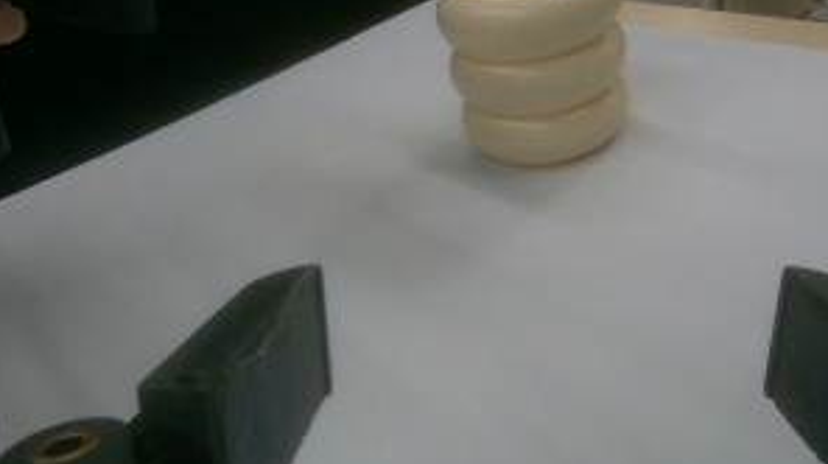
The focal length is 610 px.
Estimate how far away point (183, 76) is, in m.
0.512
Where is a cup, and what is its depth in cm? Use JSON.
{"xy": [535, 37], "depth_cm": 30.0}
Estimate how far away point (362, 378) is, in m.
0.255
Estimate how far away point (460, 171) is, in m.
0.366
